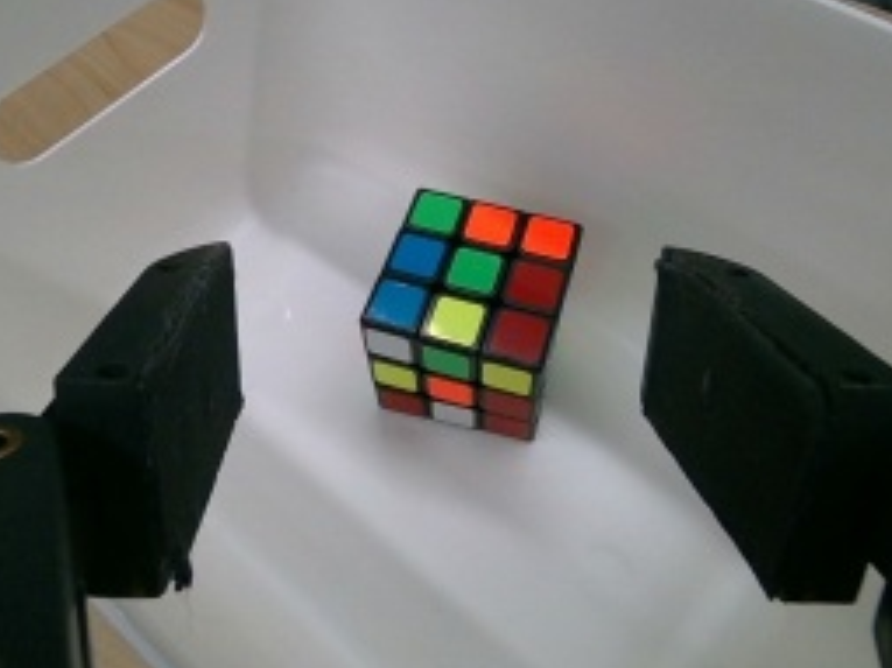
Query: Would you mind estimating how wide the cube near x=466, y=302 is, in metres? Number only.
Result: 0.056
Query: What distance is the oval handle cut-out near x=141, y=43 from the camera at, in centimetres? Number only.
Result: 39.6
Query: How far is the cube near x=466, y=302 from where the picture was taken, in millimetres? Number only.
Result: 228
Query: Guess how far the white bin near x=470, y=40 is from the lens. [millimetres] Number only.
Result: 244
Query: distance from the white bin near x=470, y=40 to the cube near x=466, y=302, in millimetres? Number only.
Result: 85
